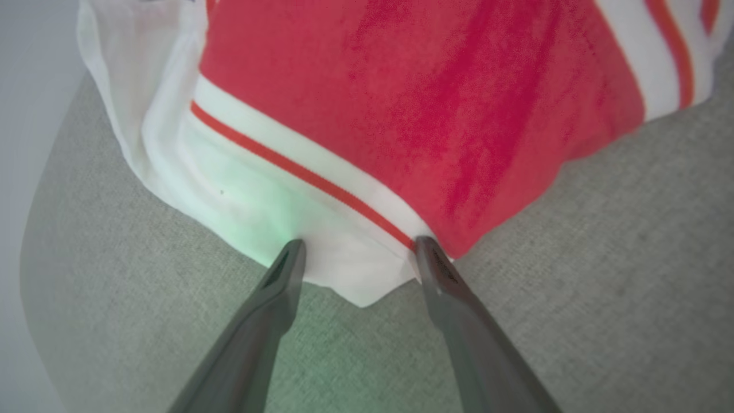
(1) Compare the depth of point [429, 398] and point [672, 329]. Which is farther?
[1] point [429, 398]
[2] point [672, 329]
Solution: [1] point [429, 398]
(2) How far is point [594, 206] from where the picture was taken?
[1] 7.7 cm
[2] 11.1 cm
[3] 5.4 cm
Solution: [1] 7.7 cm
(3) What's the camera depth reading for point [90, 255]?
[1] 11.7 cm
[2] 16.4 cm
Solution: [2] 16.4 cm
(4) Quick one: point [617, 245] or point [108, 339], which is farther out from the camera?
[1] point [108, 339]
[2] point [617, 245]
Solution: [1] point [108, 339]
